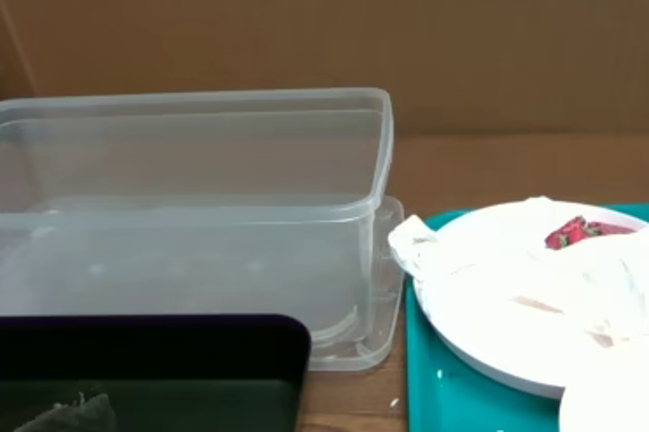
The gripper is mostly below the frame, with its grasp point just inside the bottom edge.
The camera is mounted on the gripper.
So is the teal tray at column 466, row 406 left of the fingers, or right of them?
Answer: Right
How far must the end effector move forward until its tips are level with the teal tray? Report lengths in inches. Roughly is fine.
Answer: Around 6 in
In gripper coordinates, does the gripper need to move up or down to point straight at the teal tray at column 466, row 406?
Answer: Down
